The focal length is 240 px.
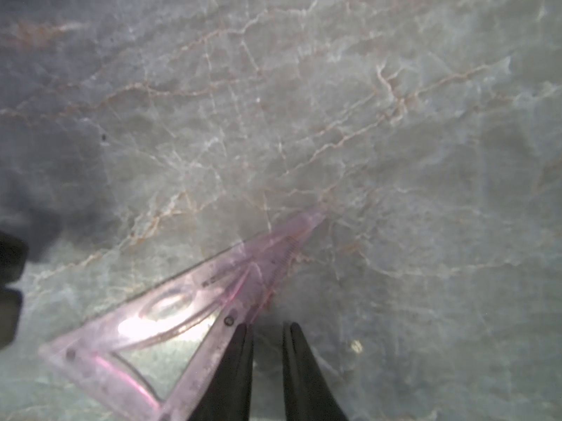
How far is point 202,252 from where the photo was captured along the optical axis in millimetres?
99

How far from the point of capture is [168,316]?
99 millimetres

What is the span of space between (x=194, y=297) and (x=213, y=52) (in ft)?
0.320

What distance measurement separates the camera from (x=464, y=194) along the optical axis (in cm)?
10.1

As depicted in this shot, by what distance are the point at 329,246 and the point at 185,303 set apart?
6.5 cm

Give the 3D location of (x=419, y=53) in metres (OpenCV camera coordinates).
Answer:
(0.056, -0.060, 0.099)

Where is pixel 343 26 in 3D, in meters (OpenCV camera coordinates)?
(0.025, -0.071, 0.098)

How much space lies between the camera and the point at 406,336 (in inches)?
4.02

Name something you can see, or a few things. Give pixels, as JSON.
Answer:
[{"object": "purple-tinted see-through plastic triangle", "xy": [211, 288]}]

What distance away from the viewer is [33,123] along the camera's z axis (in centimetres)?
9.5

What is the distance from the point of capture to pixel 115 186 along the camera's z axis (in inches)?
3.82

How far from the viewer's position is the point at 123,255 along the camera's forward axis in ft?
0.321

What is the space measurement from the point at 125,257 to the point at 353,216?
98 millimetres

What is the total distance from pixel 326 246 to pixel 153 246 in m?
0.074

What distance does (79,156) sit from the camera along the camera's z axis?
96 mm
